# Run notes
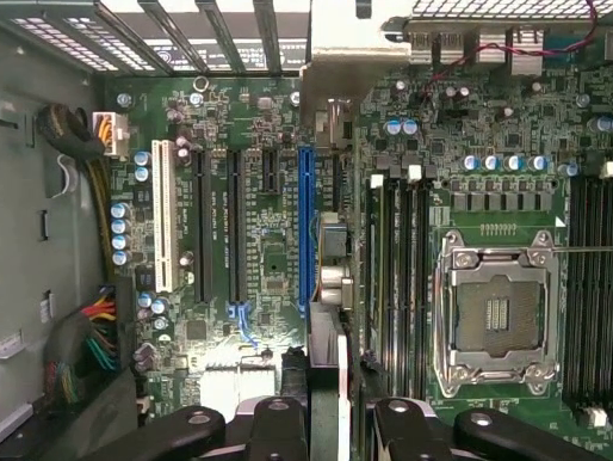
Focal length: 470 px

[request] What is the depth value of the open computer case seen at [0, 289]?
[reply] about 18.8 cm
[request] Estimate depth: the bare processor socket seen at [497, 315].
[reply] about 28.5 cm
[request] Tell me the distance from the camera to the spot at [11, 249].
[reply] about 19.5 cm
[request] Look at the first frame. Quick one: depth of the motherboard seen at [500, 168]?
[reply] about 27.8 cm
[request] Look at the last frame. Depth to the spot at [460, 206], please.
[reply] about 27.4 cm
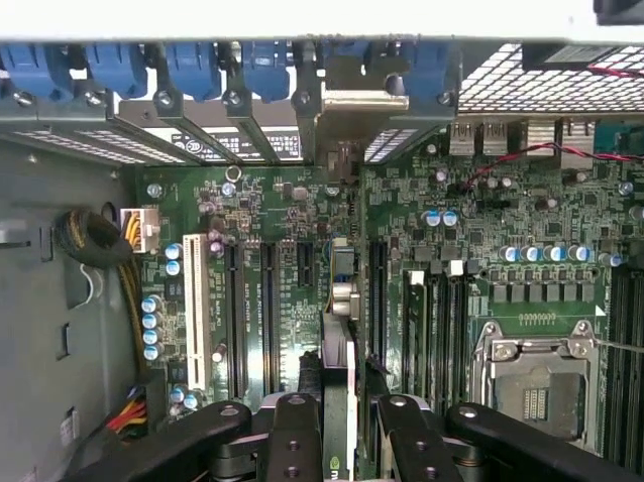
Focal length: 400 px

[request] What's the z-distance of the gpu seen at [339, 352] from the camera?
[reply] about 13.4 cm
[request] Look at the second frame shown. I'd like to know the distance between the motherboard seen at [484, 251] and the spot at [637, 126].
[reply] about 10.5 cm
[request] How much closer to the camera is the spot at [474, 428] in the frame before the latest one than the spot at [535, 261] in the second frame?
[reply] 13.3 cm
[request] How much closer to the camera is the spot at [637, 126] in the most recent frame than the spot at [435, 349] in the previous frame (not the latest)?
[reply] 7.1 cm
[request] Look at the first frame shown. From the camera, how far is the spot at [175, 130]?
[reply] about 27.4 cm
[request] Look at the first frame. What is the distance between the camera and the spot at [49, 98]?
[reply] about 22.2 cm
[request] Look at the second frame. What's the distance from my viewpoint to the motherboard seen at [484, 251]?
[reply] about 23.0 cm
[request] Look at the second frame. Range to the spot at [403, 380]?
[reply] about 23.1 cm
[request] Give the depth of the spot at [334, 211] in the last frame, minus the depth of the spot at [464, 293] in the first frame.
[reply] -5.5 cm
